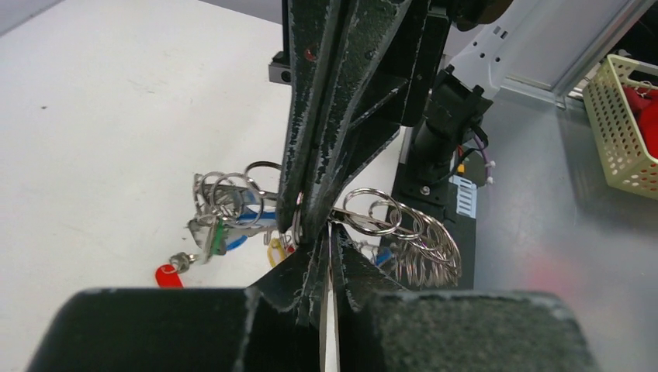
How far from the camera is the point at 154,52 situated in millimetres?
592

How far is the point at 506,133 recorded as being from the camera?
0.610 metres

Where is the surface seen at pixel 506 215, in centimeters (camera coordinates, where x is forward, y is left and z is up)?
(50.4, -25.9, -4.0)

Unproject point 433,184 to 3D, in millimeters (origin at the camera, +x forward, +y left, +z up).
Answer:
(501, -148, 8)

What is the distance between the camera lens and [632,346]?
16.35 inches

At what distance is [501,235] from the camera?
483mm

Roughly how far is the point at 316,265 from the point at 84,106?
0.566 meters

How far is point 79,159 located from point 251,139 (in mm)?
229

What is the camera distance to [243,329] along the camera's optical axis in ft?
0.104

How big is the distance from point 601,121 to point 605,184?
125 mm

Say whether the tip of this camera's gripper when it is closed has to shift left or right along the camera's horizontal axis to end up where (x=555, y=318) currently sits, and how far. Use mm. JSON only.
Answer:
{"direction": "right", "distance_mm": 23}

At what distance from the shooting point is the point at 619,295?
45.4 cm

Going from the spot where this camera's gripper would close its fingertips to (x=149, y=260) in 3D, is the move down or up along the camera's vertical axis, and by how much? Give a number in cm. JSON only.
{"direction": "down", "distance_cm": 6.4}

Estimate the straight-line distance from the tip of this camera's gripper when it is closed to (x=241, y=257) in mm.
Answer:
287

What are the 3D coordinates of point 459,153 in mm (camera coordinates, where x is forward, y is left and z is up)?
(560, -210, 61)

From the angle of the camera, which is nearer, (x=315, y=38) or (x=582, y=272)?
(x=315, y=38)

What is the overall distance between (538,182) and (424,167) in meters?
0.204

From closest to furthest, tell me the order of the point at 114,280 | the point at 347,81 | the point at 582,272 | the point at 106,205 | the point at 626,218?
the point at 347,81 → the point at 114,280 → the point at 106,205 → the point at 582,272 → the point at 626,218

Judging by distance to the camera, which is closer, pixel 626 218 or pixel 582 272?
pixel 582 272

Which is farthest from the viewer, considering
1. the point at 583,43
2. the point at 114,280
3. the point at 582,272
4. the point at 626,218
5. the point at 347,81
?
the point at 583,43

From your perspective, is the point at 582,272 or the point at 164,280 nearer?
the point at 164,280

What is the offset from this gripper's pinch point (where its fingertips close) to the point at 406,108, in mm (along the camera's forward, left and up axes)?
(7, -35, 56)

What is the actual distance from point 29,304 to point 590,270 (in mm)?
691

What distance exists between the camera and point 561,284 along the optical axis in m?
0.450

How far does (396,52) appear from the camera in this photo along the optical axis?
137 mm

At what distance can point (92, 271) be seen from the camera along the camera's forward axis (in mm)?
372

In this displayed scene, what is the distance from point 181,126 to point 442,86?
1.246ft
